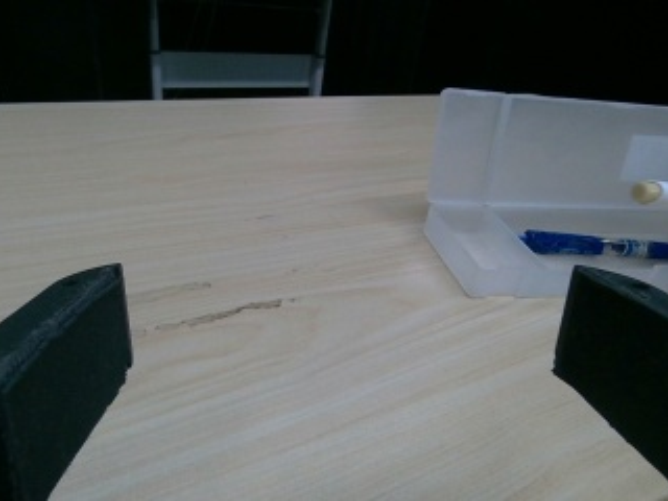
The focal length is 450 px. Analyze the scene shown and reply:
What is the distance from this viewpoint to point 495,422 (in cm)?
18.8

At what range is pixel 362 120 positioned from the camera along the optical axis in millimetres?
499

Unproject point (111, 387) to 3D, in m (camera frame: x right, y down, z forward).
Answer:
(-0.041, 0.025, 0.081)

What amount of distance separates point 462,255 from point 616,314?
0.179 m

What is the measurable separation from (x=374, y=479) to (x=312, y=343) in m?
0.067

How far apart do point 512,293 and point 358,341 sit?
0.102 m

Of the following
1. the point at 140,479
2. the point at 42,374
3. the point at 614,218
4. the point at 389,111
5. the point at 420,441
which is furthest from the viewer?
the point at 389,111

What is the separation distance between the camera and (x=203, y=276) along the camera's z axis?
0.778 feet

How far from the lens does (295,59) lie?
209.3 centimetres

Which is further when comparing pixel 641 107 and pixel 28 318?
pixel 641 107

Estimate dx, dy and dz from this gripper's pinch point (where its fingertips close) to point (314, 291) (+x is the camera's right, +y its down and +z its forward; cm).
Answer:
(-1.3, 1.4, 12.6)

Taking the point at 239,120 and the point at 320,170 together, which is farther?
the point at 239,120

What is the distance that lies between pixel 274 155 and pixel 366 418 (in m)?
0.262

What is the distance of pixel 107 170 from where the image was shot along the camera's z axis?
324 mm

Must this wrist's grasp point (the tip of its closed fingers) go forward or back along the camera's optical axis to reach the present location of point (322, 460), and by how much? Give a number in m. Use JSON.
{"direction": "forward", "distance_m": 0.048}

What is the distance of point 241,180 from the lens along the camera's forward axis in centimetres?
33.8

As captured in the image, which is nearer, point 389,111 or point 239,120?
point 239,120

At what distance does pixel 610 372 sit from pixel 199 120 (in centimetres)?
42.0

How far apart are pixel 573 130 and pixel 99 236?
30.6 cm

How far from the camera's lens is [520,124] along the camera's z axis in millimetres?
296

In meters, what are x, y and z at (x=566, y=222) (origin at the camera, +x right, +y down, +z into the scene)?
(0.166, -0.020, 0.335)

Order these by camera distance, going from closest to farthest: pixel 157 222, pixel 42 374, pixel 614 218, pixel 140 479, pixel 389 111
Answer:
1. pixel 42 374
2. pixel 140 479
3. pixel 157 222
4. pixel 614 218
5. pixel 389 111

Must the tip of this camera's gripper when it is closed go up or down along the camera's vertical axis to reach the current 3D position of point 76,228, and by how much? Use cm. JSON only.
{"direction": "up", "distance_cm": 2.1}

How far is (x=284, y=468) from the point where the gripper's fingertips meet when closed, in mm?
83

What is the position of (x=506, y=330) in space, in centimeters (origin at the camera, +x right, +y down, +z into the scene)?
(8.7, 4.1, 23.7)

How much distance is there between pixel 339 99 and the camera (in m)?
0.556

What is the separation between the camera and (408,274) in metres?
0.266
